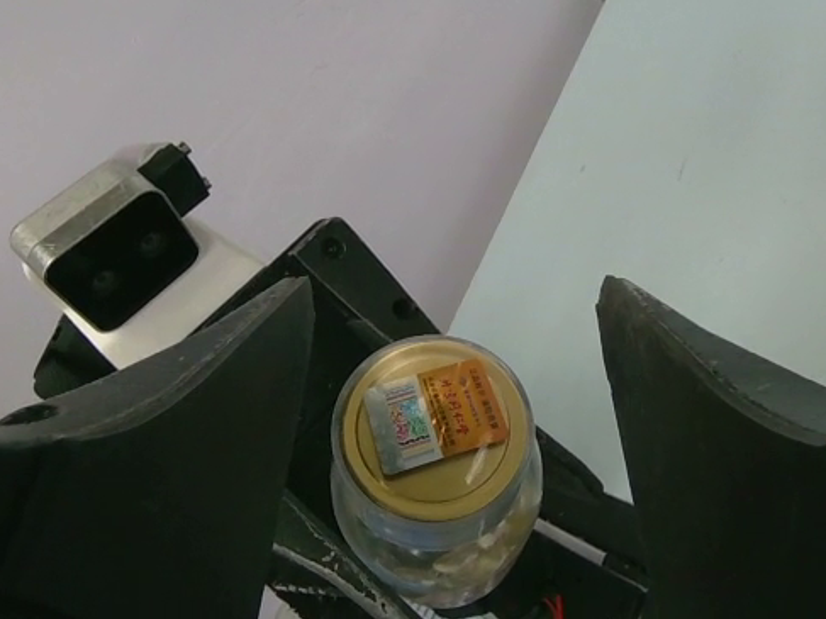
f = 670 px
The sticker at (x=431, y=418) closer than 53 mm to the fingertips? yes
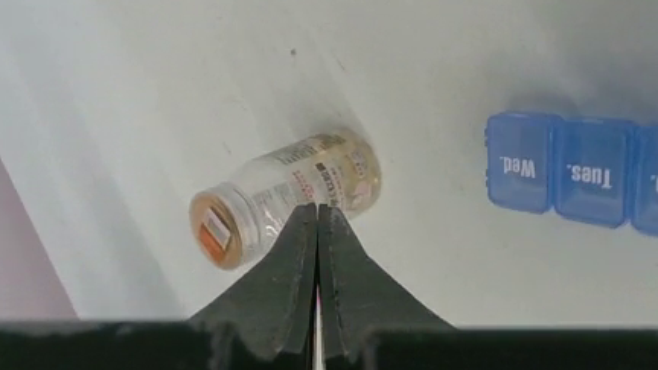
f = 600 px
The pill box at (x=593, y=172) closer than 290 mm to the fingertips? yes
